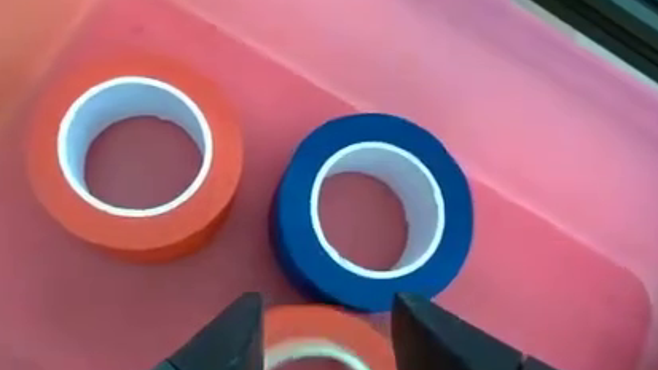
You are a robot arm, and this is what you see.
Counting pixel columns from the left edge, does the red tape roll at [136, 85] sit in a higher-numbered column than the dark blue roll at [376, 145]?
No

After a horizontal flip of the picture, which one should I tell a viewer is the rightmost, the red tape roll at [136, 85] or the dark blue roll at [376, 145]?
The red tape roll

